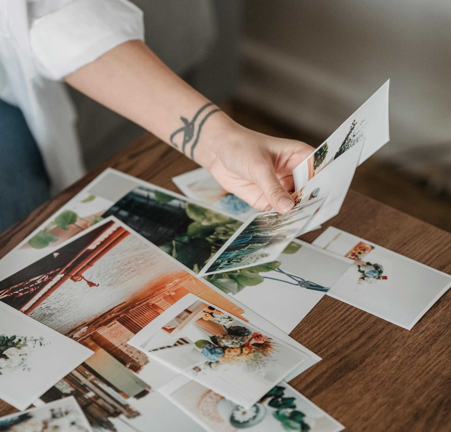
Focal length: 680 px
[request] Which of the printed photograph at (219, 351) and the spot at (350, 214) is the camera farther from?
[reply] The spot at (350, 214)
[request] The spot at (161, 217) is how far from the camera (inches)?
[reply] Roughly 27.1 inches
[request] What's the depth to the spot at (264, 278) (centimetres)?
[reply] Roughly 62.9 centimetres
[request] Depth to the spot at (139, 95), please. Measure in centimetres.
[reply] Roughly 72.6 centimetres
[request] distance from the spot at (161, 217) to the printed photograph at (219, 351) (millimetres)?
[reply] Roughly 175 millimetres
